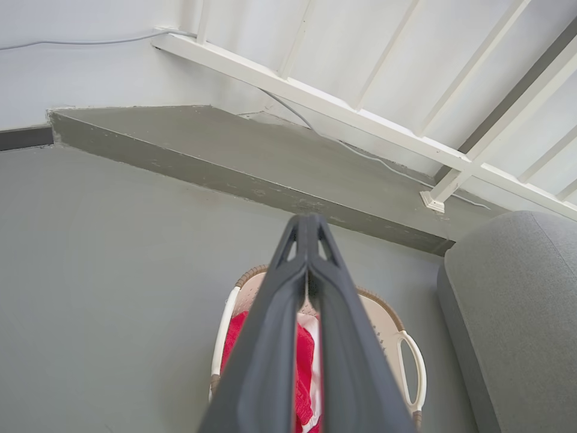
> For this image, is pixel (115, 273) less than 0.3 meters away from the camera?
no
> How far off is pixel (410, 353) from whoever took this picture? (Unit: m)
0.597 meters
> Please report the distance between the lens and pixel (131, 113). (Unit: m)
0.654 meters
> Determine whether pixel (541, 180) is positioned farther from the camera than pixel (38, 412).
yes
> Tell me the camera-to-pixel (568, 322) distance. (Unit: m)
0.415 meters
